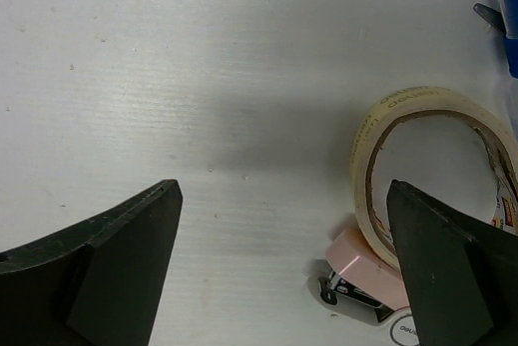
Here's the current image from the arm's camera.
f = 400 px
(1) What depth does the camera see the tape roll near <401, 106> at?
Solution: 161 mm
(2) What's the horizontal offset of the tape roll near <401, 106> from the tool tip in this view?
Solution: 49 mm right
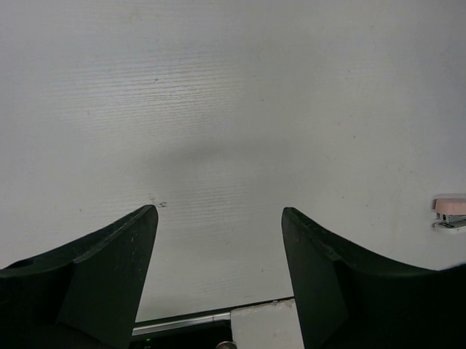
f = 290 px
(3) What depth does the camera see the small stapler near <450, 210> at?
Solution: 346 mm
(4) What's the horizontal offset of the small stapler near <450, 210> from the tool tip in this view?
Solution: 276 mm right
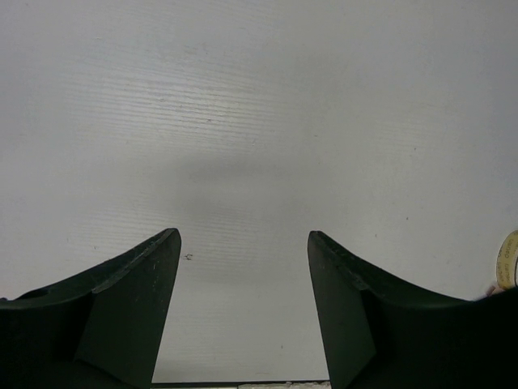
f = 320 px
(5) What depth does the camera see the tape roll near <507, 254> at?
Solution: 358 mm
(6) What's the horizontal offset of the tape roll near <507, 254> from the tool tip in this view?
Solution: 294 mm right
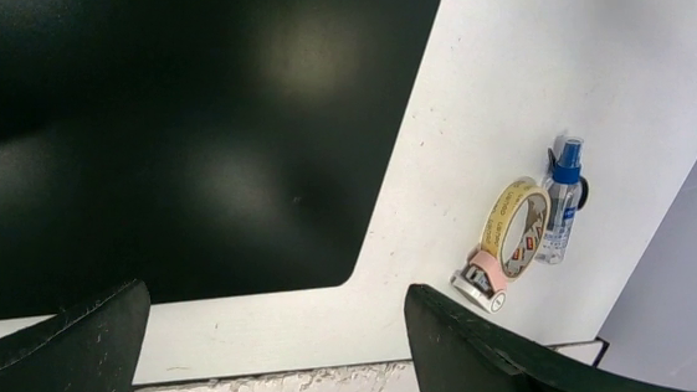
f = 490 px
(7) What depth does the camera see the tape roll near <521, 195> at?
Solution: 429 mm
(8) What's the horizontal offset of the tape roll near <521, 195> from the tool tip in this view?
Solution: 206 mm right
